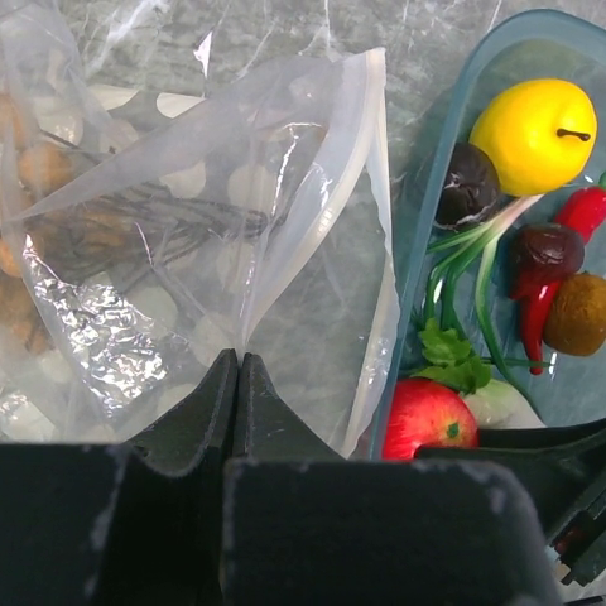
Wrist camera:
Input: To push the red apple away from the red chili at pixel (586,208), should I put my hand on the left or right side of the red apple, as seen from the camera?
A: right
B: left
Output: A
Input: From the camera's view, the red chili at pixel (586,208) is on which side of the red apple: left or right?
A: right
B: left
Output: A
